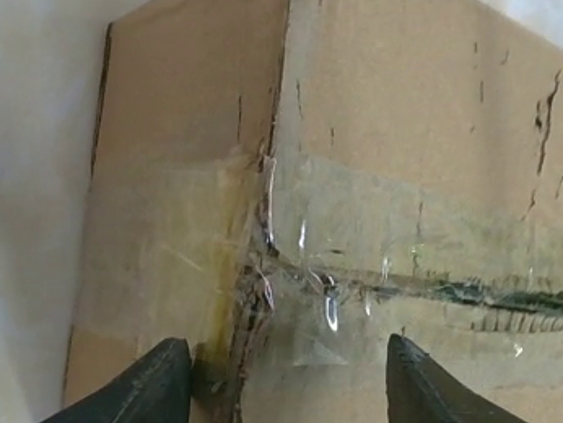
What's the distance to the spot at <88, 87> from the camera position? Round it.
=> Around 22 centimetres.
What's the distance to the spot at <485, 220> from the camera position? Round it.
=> Around 19 centimetres.
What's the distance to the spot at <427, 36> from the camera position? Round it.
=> Around 17 centimetres.
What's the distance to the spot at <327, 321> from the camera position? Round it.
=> Around 15 centimetres.
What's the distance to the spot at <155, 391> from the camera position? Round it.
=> Around 11 centimetres.
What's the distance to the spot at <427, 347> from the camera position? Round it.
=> Around 17 centimetres.
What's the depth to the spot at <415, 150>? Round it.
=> Around 17 centimetres.
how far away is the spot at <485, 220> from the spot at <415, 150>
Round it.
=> Around 4 centimetres.
